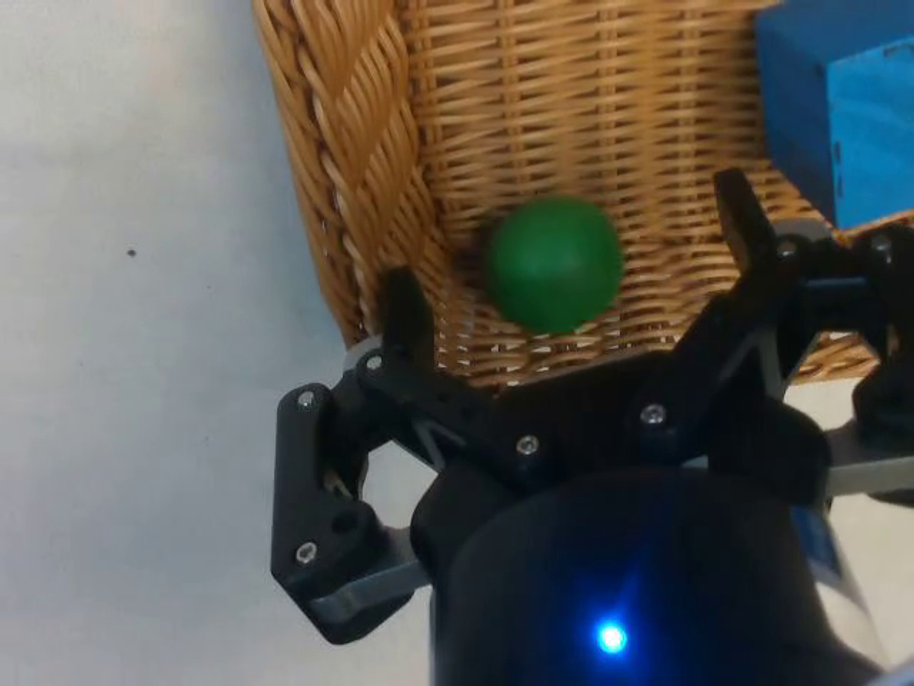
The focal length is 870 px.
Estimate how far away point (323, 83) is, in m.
0.21
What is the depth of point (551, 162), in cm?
27.9
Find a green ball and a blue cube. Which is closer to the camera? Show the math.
Green ball: pixel (553, 265), depth ≈ 26.2 cm
Blue cube: pixel (843, 110), depth ≈ 22.2 cm
Compare the depths: 22.2 < 26.2
Closer: blue cube
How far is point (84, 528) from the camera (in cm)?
37.8
